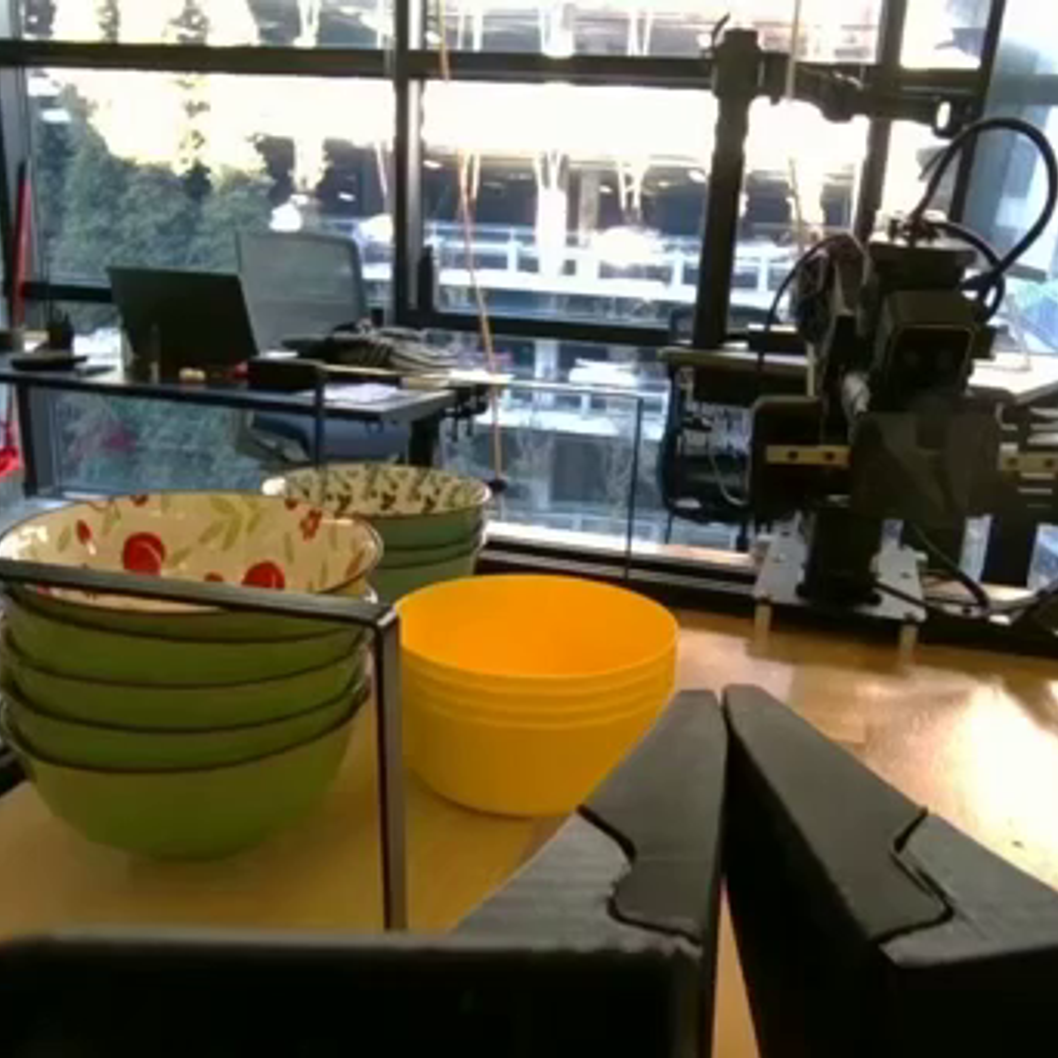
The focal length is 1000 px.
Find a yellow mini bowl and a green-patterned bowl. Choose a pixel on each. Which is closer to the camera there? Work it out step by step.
Yellow mini bowl: pixel (499, 632), depth ~ 45.2 cm
Green-patterned bowl: pixel (81, 651), depth ~ 29.2 cm
Comparison: 29.2 < 45.2
Closer to the camera: green-patterned bowl
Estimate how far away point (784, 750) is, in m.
0.087
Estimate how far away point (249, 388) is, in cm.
210.4
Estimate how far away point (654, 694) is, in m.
0.394
